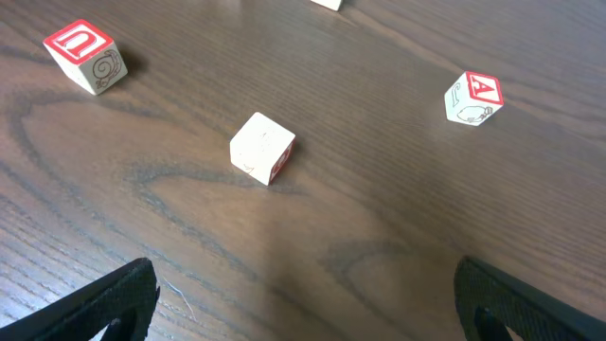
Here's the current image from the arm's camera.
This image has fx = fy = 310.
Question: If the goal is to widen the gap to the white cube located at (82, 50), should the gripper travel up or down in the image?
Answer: down

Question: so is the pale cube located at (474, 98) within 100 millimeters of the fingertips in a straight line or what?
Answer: no

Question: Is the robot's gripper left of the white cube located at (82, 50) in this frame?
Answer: no

